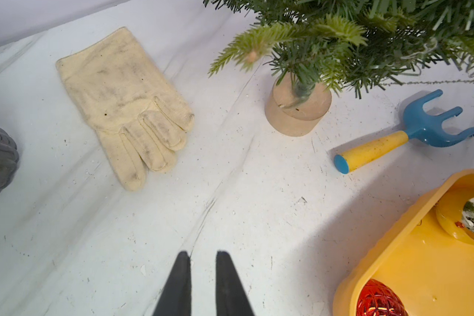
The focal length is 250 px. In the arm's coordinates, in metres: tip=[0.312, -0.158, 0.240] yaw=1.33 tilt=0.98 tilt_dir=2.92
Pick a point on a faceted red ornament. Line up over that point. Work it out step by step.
Faceted red ornament: at (380, 314)
Spot straight below the gripper: (212, 269)
Offset right in the picture ≈ 0.163 m
Offset up in the picture ≈ -0.036 m
Picture right, in the arm's axes = (cos(yaw), sin(yaw)) = (cos(1.33), sin(1.33)) = (0.238, 0.971)
Picture up, in the arm's axes = (-sin(yaw), cos(yaw)) = (-0.971, 0.238)
Move = offset right · picture right + offset up · picture up = 0.163 · (0.238, 0.971) + (-0.036) · (-0.971, 0.238) = (0.074, 0.150) m
New position = tip + move = (0.312, -0.158) + (0.074, 0.150) = (0.386, -0.008) m
Length of the move = √(0.074² + 0.150²) = 0.167 m
Lined up to begin with (within 0.02 m)? 0.167 ≥ 0.02, so no
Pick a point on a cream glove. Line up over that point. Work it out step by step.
Cream glove: at (135, 110)
Spot straight below the gripper: (212, 269)
Offset right in the picture ≈ -0.113 m
Offset up in the picture ≈ 0.196 m
Picture right, in the arm's axes = (cos(yaw), sin(yaw)) = (cos(1.33), sin(1.33)) = (0.238, 0.971)
Picture up, in the arm's axes = (-sin(yaw), cos(yaw)) = (-0.971, 0.238)
Move = offset right · picture right + offset up · picture up = -0.113 · (0.238, 0.971) + 0.196 · (-0.971, 0.238) = (-0.217, -0.063) m
New position = tip + move = (0.312, -0.158) + (-0.217, -0.063) = (0.095, -0.221) m
Length of the move = √((-0.217)² + (-0.063)²) = 0.226 m
Lined up to begin with (within 0.02 m)? 0.226 ≥ 0.02, so no
